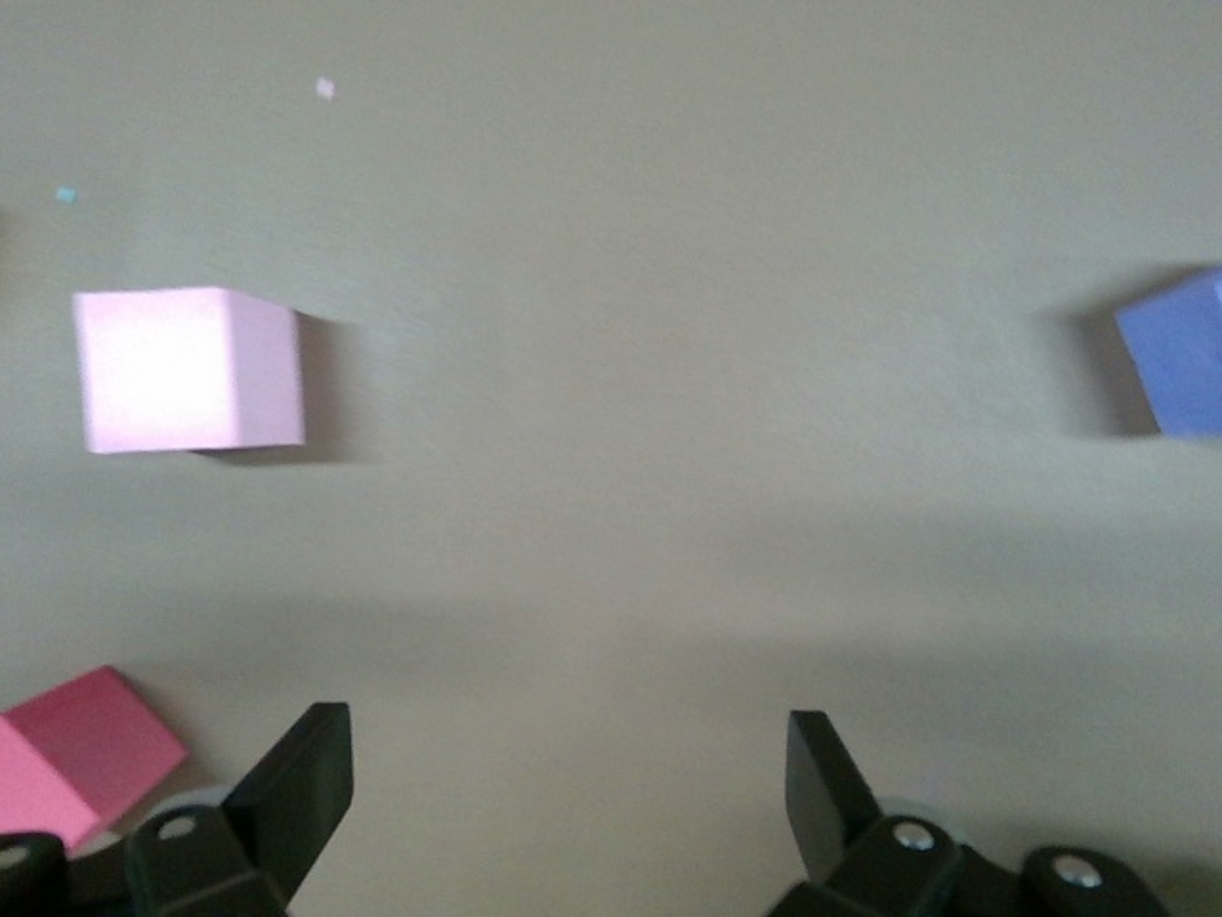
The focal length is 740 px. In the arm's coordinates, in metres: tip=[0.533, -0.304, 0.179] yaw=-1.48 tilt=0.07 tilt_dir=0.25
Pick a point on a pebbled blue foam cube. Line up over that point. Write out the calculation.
Pebbled blue foam cube: pixel (1169, 329)
Where the gripper would land: (600, 590)
Error right in the picture ≈ 0.245 m
Error up in the picture ≈ 0.114 m
Picture right, in the arm's axes = (cos(yaw), sin(yaw)) = (cos(-1.48), sin(-1.48)) = (0.091, -0.996)
Picture up, in the arm's axes = (-sin(yaw), cos(yaw)) = (0.996, 0.091)
Move = error right * picture right + error up * picture up = 0.245 * (0.091, -0.996) + 0.114 * (0.996, 0.091) = (0.136, -0.234) m
Goal = tip + move = (0.533, -0.304) + (0.136, -0.234) = (0.669, -0.538) m
Length of the move = sqrt(0.136^2 + (-0.234)^2) = 0.271 m
Lined up already (within 0.02 m)? 0.271 >= 0.02, so no
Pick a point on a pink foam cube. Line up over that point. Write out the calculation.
Pink foam cube: pixel (193, 367)
Where the gripper would land: (600, 590)
Error right in the picture ≈ -0.157 m
Error up in the picture ≈ 0.101 m
Picture right, in the arm's axes = (cos(yaw), sin(yaw)) = (cos(-1.48), sin(-1.48)) = (0.091, -0.996)
Picture up, in the arm's axes = (-sin(yaw), cos(yaw)) = (0.996, 0.091)
Move = error right * picture right + error up * picture up = -0.157 * (0.091, -0.996) + 0.101 * (0.996, 0.091) = (0.086, 0.166) m
Goal = tip + move = (0.533, -0.304) + (0.086, 0.166) = (0.619, -0.138) m
Length of the move = sqrt(0.086^2 + 0.166^2) = 0.187 m
Lined up already (within 0.02 m)? 0.187 >= 0.02, so no
